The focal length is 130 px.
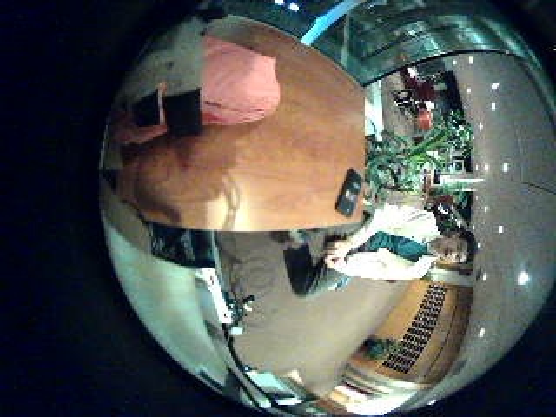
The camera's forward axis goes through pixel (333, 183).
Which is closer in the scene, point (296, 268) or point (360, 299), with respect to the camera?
point (296, 268)

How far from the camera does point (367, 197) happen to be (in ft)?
2.798

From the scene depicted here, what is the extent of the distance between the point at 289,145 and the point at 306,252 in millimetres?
762

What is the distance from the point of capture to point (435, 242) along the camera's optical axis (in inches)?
23.49

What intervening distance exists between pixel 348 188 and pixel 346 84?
17.03 inches

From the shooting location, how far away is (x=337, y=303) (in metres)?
1.388

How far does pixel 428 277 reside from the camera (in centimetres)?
345.3

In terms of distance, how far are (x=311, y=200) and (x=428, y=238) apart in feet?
2.410

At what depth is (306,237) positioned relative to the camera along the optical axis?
1.005 meters

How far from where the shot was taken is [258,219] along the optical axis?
0.247 meters

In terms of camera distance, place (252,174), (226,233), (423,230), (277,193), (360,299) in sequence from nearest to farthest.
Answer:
(252,174) → (277,193) → (423,230) → (226,233) → (360,299)

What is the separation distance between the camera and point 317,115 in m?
0.359

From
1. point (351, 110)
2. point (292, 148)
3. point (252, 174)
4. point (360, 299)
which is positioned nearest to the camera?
point (252, 174)

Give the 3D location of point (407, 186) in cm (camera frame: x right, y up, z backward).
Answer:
(56.4, -2.4, -91.7)

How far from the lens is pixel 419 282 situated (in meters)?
3.511

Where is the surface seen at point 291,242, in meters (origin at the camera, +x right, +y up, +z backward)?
(-0.365, -0.503, -1.028)

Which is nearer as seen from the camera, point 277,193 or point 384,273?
point 277,193

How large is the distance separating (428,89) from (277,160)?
8.608 ft

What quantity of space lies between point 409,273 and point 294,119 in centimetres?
93.7

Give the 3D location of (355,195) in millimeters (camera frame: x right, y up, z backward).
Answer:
(74, -40, -439)

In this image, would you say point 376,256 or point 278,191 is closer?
point 278,191

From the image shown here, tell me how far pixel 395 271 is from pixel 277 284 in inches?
38.49

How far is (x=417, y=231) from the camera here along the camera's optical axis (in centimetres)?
65.5
